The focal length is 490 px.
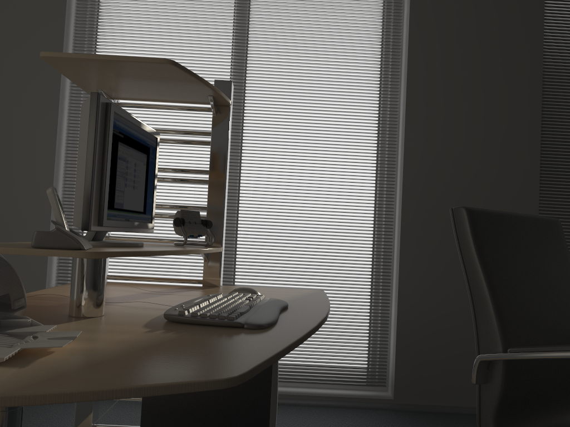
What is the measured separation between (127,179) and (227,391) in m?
0.80

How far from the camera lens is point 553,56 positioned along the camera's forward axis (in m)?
2.98

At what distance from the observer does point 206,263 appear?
196 cm

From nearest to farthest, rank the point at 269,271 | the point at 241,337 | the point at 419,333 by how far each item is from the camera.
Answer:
the point at 241,337
the point at 419,333
the point at 269,271

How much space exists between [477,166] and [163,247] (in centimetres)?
200

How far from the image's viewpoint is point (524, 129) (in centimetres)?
288

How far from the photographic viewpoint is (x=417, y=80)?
114 inches

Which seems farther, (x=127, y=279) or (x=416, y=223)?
(x=416, y=223)

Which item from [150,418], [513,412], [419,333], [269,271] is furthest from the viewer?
[269,271]

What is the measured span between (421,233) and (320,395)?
42.9 inches

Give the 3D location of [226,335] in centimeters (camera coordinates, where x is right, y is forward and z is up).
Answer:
(-12, 104, -26)

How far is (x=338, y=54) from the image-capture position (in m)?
3.07

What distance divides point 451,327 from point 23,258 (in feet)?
8.11

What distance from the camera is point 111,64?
1.55m

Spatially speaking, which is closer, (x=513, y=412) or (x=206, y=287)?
(x=513, y=412)

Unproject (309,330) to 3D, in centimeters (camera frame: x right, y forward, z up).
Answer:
(6, 115, -27)

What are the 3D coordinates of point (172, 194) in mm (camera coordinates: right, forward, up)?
(-685, 3015, 114)

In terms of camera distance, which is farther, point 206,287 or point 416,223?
point 416,223

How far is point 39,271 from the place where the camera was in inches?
110

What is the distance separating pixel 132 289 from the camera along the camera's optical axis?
1.74 metres

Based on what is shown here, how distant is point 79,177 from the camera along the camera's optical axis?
4.37 ft

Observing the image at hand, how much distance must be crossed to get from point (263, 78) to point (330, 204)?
0.86 meters

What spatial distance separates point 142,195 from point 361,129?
1.64 m
